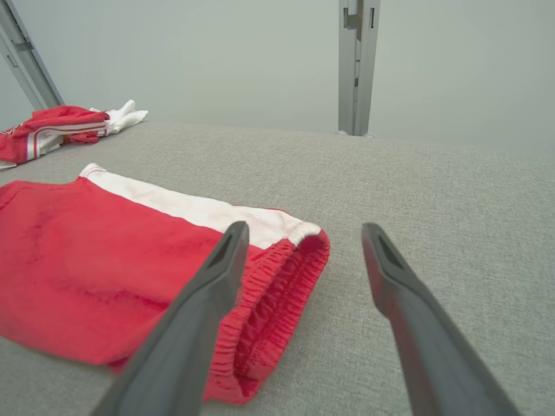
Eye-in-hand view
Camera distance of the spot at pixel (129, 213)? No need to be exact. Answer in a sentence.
Its depth is about 28 centimetres.
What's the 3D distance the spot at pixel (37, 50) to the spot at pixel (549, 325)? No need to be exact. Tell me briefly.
Around 136 centimetres, point to point.
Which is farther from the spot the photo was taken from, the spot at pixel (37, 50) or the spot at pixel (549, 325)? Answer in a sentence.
The spot at pixel (37, 50) sits farther back.
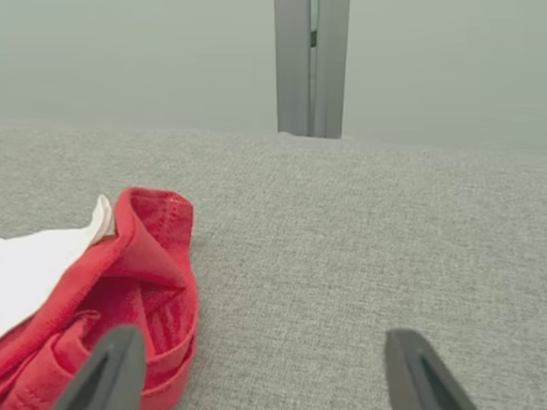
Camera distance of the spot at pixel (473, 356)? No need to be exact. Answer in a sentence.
Its depth is about 22 centimetres.
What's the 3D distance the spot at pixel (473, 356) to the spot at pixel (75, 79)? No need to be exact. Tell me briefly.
Around 66 centimetres, point to point.
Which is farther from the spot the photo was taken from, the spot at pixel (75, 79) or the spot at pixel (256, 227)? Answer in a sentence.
The spot at pixel (75, 79) sits farther back.
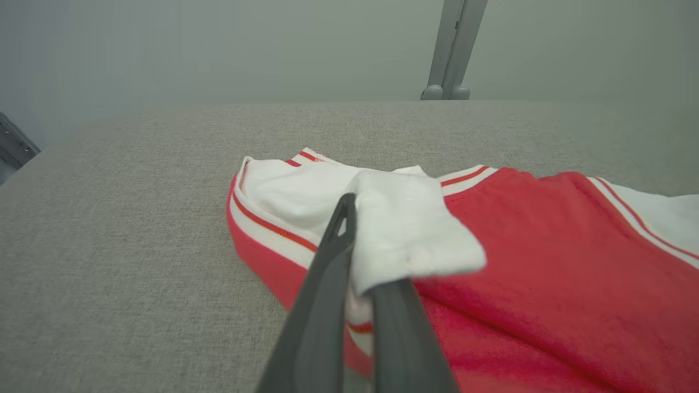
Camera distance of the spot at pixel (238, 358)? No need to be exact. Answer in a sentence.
Its depth is about 12 centimetres.
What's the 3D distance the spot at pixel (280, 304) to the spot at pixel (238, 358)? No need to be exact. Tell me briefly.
Around 3 centimetres, point to point.
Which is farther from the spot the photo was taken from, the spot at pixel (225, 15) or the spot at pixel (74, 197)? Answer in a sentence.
The spot at pixel (225, 15) sits farther back.
